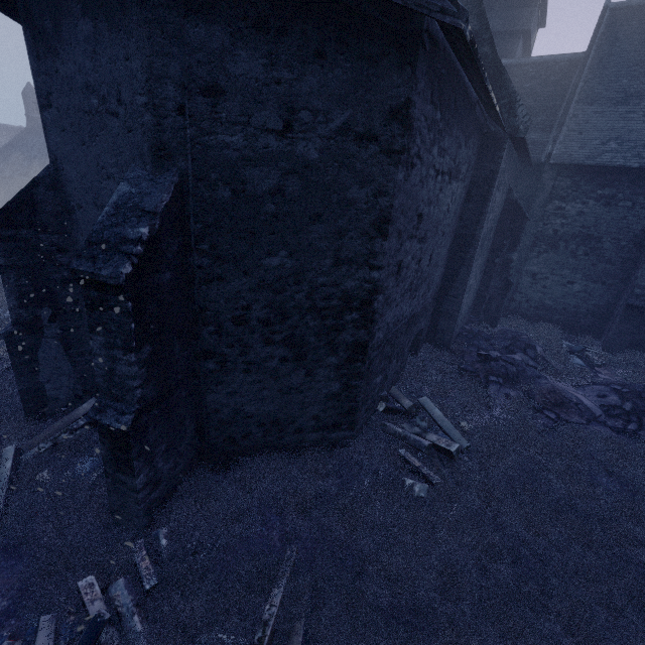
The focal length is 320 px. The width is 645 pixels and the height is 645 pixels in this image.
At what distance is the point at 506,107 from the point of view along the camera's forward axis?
852 cm

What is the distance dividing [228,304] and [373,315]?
2442 mm

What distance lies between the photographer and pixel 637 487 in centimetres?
646

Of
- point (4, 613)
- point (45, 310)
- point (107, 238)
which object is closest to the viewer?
point (107, 238)

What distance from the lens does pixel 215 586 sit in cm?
413

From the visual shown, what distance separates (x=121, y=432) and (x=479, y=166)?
413 inches

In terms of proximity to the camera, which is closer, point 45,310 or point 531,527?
point 531,527

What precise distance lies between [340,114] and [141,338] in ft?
12.5

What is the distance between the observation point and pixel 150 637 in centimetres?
364

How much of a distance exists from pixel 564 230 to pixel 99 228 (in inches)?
642

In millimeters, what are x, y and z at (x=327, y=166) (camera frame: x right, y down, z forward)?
(63, -2148, 4449)

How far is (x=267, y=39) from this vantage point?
147 inches

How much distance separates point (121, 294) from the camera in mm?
3545

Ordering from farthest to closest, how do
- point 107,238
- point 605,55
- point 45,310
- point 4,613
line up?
point 605,55 > point 45,310 > point 4,613 > point 107,238

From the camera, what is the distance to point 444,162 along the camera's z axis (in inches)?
260

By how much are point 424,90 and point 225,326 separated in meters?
4.57

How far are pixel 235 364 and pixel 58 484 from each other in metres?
3.42

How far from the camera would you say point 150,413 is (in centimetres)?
436

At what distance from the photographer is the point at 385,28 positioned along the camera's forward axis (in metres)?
4.00

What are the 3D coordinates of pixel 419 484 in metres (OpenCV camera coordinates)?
(1.70, 2.82, 5.62)

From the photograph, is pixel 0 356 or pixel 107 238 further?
pixel 0 356

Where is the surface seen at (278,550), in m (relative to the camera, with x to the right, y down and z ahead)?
(-0.67, 3.49, 4.93)
